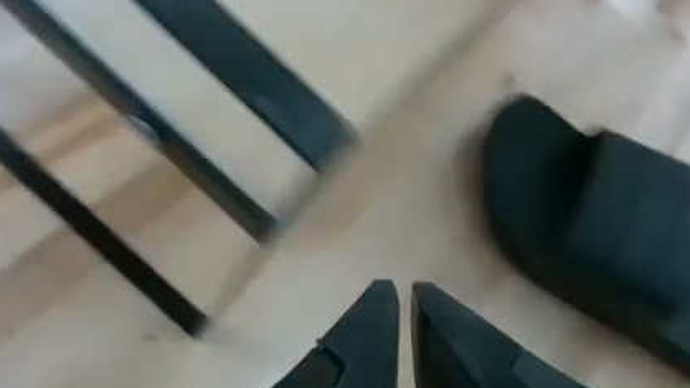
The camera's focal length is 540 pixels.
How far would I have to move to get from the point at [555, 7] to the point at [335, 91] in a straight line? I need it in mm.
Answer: 203 millimetres
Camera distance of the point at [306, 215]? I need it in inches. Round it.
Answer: 10 inches
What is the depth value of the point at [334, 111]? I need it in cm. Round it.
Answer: 29 centimetres
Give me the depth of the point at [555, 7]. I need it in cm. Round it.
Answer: 39 centimetres
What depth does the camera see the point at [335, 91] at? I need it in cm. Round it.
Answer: 30 centimetres
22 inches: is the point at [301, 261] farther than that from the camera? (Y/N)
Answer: N
